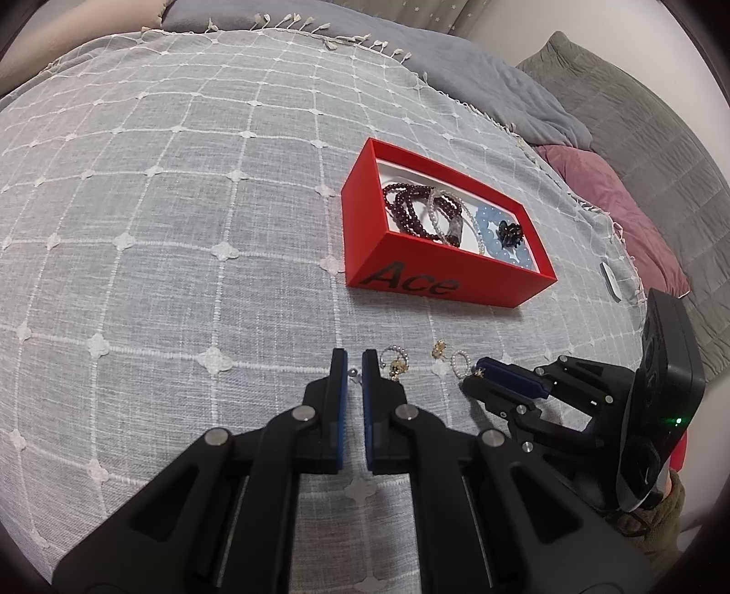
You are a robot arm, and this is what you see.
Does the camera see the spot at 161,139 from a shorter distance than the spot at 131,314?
no
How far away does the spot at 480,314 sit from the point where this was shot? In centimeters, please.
roughly 22.0 cm
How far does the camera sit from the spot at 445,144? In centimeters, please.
roughly 37.1 cm
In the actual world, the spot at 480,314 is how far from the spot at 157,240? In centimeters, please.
roughly 25.0 cm
